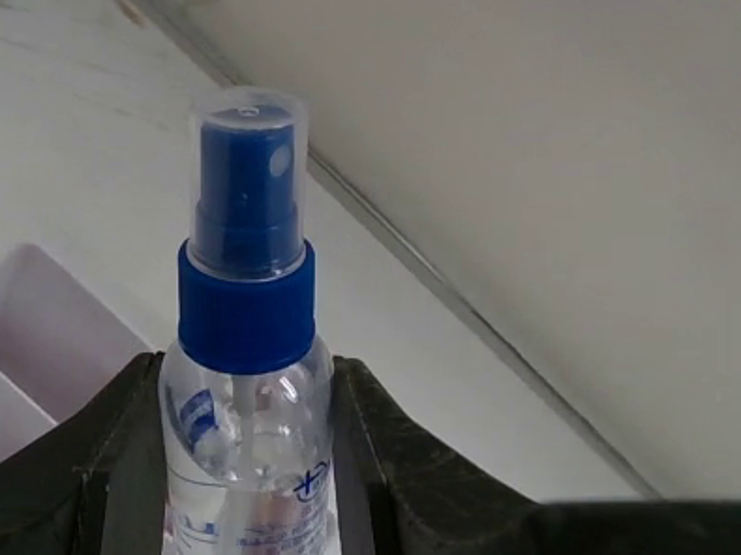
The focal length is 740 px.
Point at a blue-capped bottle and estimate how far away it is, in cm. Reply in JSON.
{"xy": [246, 374], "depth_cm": 11.7}
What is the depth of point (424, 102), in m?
0.521
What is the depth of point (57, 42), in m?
0.538
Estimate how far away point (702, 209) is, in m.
0.445
